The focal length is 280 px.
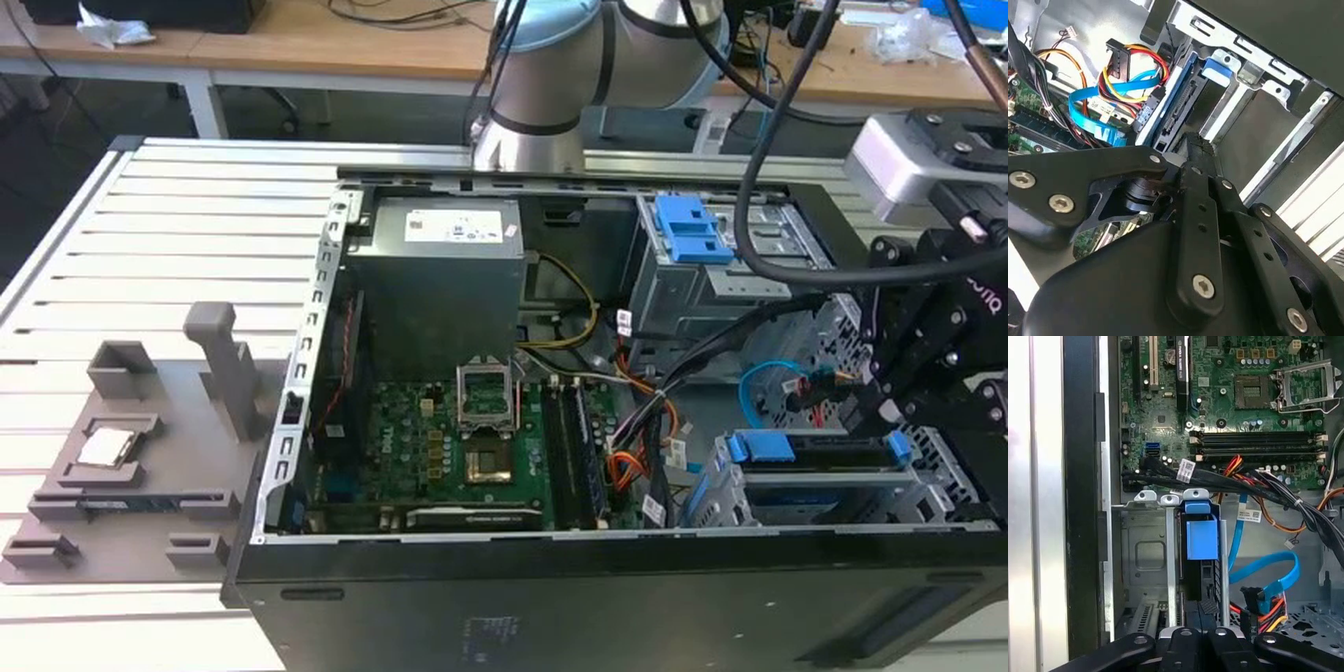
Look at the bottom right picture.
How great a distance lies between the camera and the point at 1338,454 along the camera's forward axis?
0.339 metres

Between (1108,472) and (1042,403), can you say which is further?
(1042,403)

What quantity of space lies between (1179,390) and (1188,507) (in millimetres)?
139

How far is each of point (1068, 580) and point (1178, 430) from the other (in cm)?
22.1

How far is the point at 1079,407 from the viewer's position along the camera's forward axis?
0.173 meters

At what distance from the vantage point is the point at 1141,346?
33.3 cm

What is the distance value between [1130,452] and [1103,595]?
0.195 m

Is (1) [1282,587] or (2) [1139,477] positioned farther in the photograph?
(2) [1139,477]

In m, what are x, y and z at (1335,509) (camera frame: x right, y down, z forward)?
(0.180, 0.006, 0.309)

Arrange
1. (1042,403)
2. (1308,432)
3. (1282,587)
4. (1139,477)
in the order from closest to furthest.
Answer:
(1282,587) < (1139,477) < (1308,432) < (1042,403)

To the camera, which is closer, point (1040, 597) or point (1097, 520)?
point (1097, 520)

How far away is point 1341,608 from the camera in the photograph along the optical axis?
30.8 cm

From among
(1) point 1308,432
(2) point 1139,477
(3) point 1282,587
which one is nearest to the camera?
(3) point 1282,587

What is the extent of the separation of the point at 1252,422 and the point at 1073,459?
0.229 meters

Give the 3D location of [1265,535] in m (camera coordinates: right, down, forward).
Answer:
(0.111, 0.039, 0.343)

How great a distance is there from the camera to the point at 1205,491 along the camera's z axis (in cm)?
18.7

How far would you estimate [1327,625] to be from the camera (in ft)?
0.944

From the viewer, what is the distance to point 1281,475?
12.60 inches

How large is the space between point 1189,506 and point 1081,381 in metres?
0.104

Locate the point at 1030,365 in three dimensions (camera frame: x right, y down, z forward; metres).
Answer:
(-0.184, -0.175, 0.354)

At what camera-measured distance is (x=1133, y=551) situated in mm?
342

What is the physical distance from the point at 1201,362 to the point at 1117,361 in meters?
0.101

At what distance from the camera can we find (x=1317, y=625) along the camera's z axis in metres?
0.292
